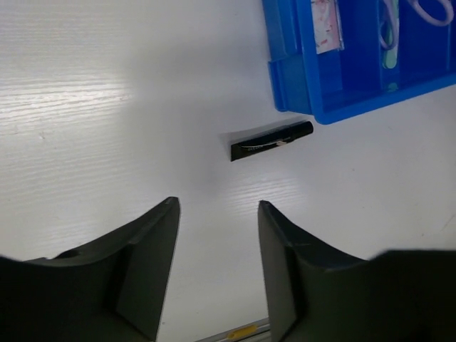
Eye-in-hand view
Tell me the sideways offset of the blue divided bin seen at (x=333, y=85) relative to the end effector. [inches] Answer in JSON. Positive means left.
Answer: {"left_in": -4.9}
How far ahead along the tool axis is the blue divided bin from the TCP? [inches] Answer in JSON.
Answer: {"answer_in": 7.7}
